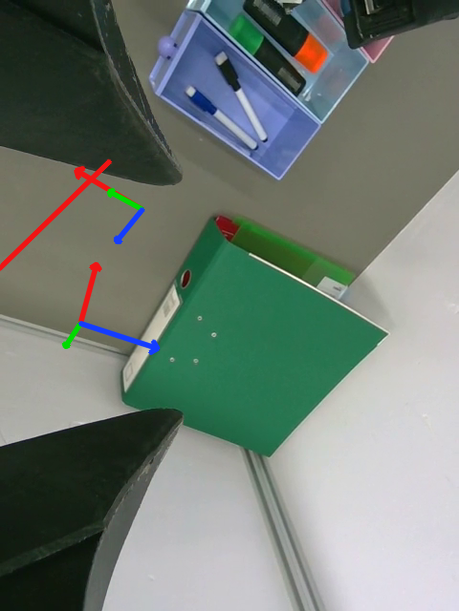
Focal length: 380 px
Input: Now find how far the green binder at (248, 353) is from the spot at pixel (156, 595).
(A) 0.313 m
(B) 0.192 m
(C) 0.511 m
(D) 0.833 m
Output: A
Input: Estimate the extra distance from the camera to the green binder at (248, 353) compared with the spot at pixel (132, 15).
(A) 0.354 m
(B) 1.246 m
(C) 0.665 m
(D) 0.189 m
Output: D
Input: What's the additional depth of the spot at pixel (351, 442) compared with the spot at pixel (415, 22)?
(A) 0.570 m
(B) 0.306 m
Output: B
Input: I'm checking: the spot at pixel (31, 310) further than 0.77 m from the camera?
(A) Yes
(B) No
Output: B
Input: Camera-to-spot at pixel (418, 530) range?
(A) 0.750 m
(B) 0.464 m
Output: B
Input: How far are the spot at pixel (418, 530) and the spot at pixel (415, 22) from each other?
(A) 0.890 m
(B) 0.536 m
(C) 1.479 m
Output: B
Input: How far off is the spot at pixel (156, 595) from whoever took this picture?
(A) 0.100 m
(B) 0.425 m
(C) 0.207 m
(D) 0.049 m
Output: B
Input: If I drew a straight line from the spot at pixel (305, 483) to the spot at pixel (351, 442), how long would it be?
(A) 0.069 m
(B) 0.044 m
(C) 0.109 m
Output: C
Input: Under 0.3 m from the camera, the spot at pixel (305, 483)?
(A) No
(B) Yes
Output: A
